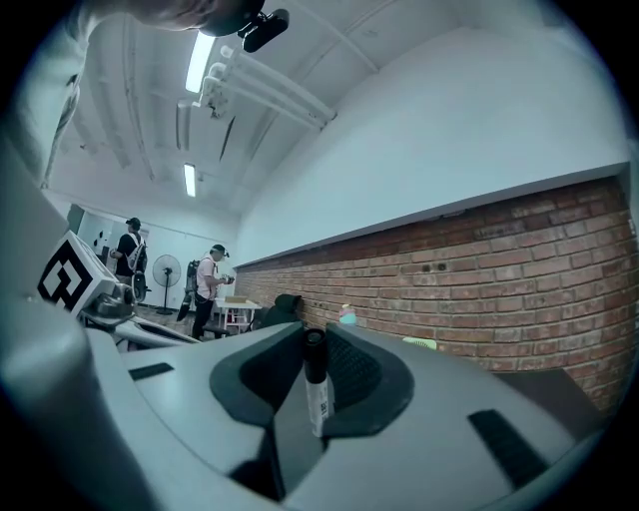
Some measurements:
What's the depth to the surface at <280, 288>? A rough figure will do.
Answer: 176cm.
How far away from the viewer does the surface at <231, 200> sit? A rough figure will do.
Answer: 387cm.
delta depth the surface at <316, 183> vs the surface at <325, 216>? A rough figure will do.
Answer: 22cm.
How far away from the viewer does the surface at <434, 306> sit? A rough figure will do.
Answer: 56cm.
what depth is the surface at <355, 203> at
A rough figure will do.
Answer: 89cm.
What's the 3D distance the surface at <434, 306> to the surface at <280, 288>? A rough figure will do.
Answer: 157cm.
Camera-to-surface at <334, 247> range? A rough figure will do.
Answer: 116cm.
